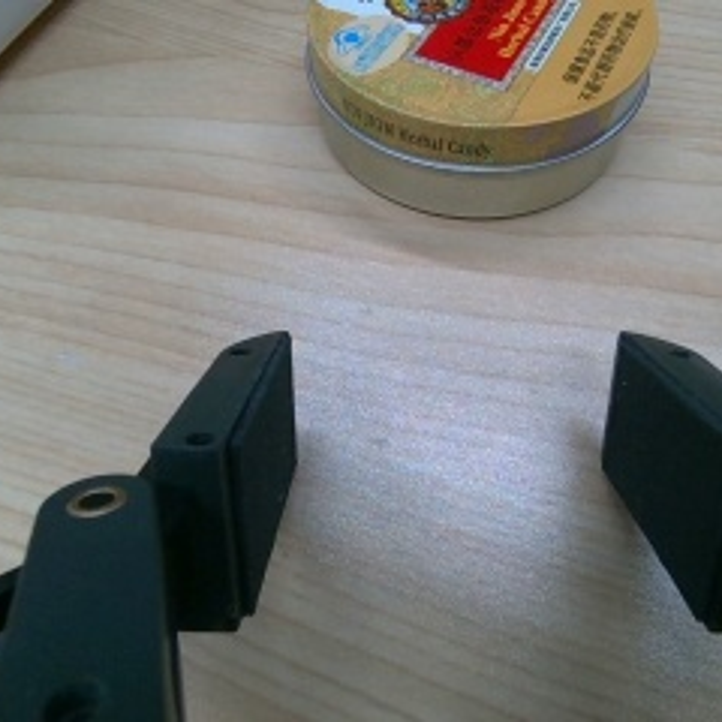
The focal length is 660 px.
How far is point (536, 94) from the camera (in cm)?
11.7
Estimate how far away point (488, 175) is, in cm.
12.2
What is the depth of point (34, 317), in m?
0.123
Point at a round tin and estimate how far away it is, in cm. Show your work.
Pixel: (482, 94)
Edges: (323, 108), (636, 108)
Size in pixels = 636 - 323 = 313 px
Physical size ~ 6.0 cm
Depth = focal length * physical size / size in pixels = 660 * 6.0 / 313 = 12.7 cm
